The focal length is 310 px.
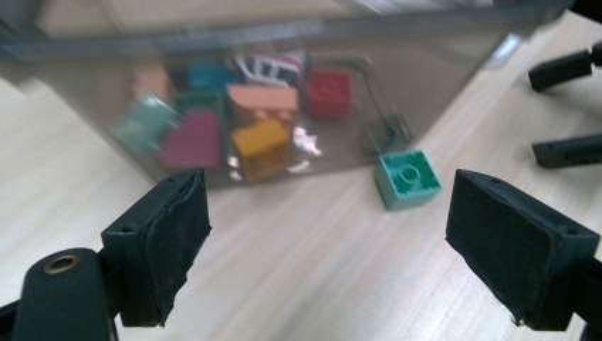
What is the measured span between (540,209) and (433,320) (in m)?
0.13

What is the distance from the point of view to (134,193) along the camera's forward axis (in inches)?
8.23

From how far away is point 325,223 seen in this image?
0.20 meters

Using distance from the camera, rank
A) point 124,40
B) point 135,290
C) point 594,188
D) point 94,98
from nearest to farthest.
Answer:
point 135,290 → point 124,40 → point 94,98 → point 594,188

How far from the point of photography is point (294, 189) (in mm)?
217

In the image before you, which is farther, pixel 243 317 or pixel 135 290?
pixel 243 317

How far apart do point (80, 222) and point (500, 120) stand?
0.33 m

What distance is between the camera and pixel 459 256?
0.20m

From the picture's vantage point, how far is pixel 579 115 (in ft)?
0.88

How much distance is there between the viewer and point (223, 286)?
0.591 feet

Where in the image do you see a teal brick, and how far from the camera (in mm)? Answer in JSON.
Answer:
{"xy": [408, 176], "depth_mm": 210}

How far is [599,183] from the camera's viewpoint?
9.10 inches

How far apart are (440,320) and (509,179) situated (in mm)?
122

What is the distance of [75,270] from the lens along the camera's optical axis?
5.8 centimetres

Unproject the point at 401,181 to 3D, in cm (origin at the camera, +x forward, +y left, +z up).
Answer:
(20.3, -6.6, -0.7)

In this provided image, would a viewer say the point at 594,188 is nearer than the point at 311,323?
No

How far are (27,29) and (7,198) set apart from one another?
0.14 metres

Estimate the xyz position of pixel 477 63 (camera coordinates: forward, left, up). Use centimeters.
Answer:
(14.6, -8.4, 5.1)
